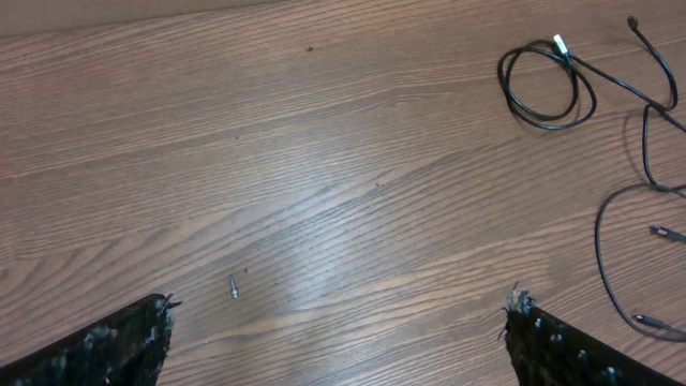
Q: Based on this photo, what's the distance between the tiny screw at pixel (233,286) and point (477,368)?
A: 28.1 cm
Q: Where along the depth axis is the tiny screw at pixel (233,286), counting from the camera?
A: 36.0 cm
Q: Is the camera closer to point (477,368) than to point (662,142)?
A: yes
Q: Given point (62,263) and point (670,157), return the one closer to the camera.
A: point (62,263)
